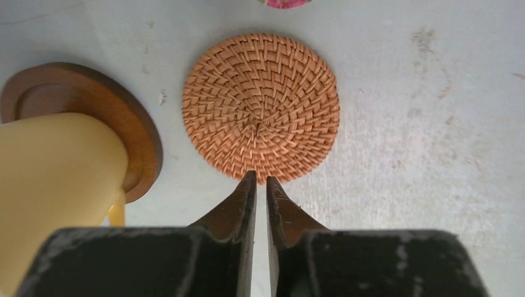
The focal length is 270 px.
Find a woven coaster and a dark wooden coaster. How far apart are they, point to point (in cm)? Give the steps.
Woven coaster: pixel (261, 99), depth ≈ 16.0 cm
Dark wooden coaster: pixel (53, 88), depth ≈ 16.5 cm
Difference in the image plane ≈ 13.1 cm
Depth difference = 16.5 - 16.0 = 0.5 cm
Straight-line distance = sqrt(difference in the image plane^2 + depth difference^2) = sqrt(13.1^2 + 0.5^2) = 13.1 cm
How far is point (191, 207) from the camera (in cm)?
21.9
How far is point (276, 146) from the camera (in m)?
0.176
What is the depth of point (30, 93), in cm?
16.9
